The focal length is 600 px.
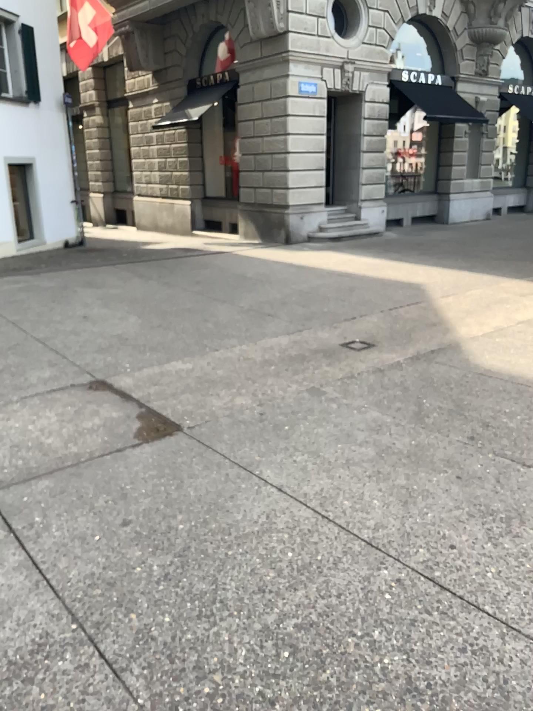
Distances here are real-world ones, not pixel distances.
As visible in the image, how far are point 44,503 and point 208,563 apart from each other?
0.95m

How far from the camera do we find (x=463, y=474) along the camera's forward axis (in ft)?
9.80

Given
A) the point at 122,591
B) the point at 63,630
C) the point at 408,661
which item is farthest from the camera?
the point at 122,591

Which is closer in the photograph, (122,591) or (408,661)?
(408,661)

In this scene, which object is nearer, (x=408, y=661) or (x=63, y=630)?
(x=408, y=661)

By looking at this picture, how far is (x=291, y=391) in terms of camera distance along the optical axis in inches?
164

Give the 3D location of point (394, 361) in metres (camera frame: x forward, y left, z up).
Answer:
(4.72, -1.02, -0.11)

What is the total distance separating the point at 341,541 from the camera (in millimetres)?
2484

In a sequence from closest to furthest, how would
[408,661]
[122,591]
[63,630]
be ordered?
[408,661] < [63,630] < [122,591]

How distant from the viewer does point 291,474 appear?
3.04 metres

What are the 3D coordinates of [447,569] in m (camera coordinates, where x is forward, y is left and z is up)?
(2.30, -0.70, -0.85)

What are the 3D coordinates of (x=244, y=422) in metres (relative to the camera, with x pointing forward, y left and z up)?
(3.69, 0.13, -0.46)

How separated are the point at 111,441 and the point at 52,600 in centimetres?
133

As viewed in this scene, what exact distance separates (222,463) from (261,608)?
43.6 inches

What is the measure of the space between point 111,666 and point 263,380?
264 cm

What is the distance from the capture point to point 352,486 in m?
2.92

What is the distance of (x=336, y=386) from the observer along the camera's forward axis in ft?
13.9

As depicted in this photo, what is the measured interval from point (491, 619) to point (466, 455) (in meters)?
1.23

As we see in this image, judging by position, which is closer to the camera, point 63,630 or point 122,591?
point 63,630

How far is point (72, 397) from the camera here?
409 cm

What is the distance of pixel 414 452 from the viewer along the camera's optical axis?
3.25m

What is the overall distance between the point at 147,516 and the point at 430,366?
2684mm

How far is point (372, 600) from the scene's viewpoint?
2148 mm
